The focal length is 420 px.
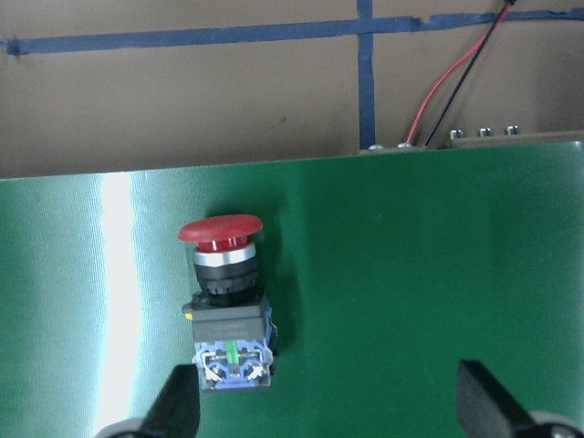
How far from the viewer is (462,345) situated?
219 millimetres

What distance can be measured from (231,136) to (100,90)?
9.4 cm

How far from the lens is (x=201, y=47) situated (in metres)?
0.282

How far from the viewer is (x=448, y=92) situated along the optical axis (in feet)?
0.910

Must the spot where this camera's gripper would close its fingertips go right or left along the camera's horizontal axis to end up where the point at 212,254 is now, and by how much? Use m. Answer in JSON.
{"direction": "left", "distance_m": 0.050}

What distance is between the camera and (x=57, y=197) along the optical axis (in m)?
0.222

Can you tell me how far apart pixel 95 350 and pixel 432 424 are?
0.182m

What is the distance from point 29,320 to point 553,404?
0.280 metres

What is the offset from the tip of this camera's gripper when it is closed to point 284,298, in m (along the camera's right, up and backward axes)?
(-0.017, 0.016, -0.062)

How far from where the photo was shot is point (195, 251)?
0.202 metres

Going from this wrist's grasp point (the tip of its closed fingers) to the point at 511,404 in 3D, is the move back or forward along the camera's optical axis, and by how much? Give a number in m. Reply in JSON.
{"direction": "back", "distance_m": 0.046}

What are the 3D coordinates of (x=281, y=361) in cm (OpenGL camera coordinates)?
(-0.7, -7.5, -22.3)

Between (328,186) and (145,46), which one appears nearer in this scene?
(328,186)

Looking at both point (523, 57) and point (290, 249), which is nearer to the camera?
point (290, 249)

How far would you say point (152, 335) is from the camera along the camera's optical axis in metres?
0.226

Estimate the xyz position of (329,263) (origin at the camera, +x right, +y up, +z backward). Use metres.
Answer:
(0.019, -0.023, -0.220)

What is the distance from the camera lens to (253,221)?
0.212 meters

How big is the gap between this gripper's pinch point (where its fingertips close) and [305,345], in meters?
0.063

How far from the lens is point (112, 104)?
0.940 feet

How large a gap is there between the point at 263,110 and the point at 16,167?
0.175 metres

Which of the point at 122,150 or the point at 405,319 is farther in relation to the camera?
the point at 122,150

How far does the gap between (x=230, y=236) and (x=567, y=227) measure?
168mm

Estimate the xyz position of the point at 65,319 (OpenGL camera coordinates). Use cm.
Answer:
(-12.3, -5.4, -22.7)

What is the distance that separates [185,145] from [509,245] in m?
0.206

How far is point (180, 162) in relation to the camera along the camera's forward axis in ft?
0.944
